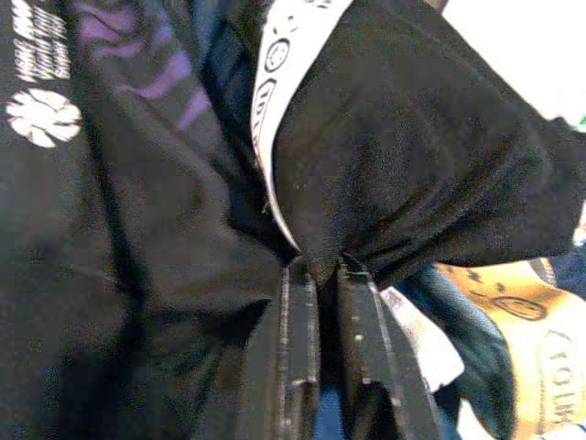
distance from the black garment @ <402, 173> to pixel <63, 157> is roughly 10 centimetres
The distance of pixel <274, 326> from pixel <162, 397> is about 5 centimetres.
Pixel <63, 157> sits 11 centimetres from the camera.
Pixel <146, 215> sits 11 centimetres from the camera.
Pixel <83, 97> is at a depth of 12 centimetres.
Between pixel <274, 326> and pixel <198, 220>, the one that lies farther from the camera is pixel <198, 220>.
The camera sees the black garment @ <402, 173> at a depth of 9 centimetres.
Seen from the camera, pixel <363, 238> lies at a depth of 9 centimetres.
